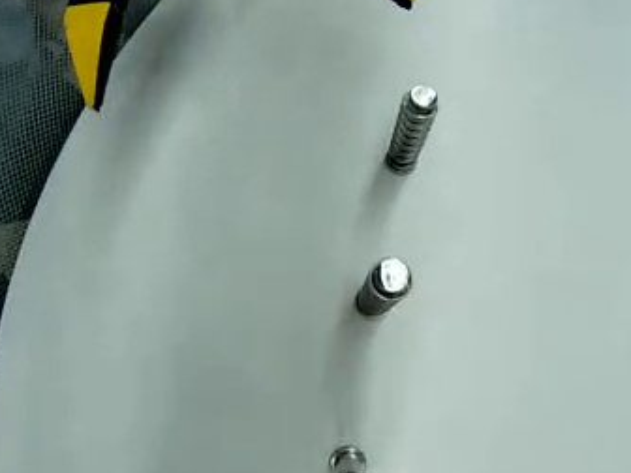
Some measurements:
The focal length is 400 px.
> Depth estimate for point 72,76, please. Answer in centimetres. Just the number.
25.7
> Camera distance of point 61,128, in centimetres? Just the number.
25.6
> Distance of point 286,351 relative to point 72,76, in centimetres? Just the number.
27.4
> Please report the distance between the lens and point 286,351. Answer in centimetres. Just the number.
18.1
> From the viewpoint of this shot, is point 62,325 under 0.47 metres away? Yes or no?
Yes
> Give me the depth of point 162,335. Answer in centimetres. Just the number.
18.5
